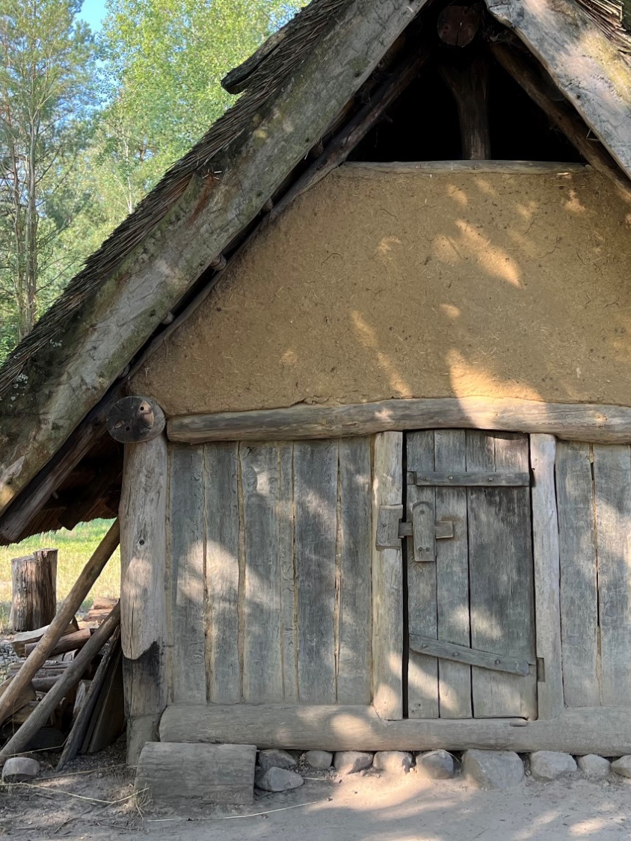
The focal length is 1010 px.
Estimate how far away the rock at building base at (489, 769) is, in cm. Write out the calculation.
Opposite edges: (461, 767), (524, 770)
Real size ≈ 29.5 cm
Size in pixels = sqrt((524 - 461)^2 + (770 - 767)^2) = 63 px
Depth = focal length * real size / size in pixels = 1010 * 29.5 / 63 = 472.9 cm
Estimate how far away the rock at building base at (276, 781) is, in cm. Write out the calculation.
Opposite edges: (255, 781), (304, 781)
Real size ≈ 22.8 cm
Size in pixels = 304 - 255 = 49 px
Depth = focal length * real size / size in pixels = 1010 * 22.8 / 49 = 470.0 cm
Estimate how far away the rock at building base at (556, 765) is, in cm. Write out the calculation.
Opposite edges: (529, 765), (577, 765)
Real size ≈ 22.6 cm
Size in pixels = 577 - 529 = 48 px
Depth = focal length * real size / size in pixels = 1010 * 22.6 / 48 = 475.5 cm
